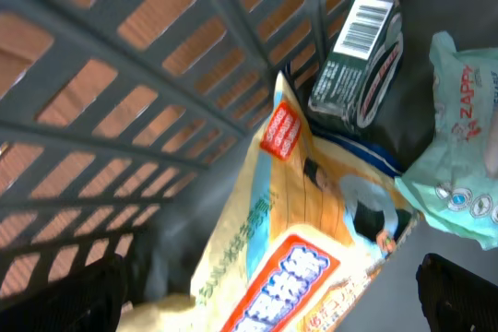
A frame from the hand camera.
Q1. Is a small rightward camera yaw a good way to centre the green packet at (358, 70)?
A1. yes

Q2. Could the gripper sweep through the whole right half of the photo and hit the green packet at (358, 70)?
A2. yes

Q3. If the barcode were removed, would the number of items to the left of the gripper, from the camera's view, go down?
A3. no

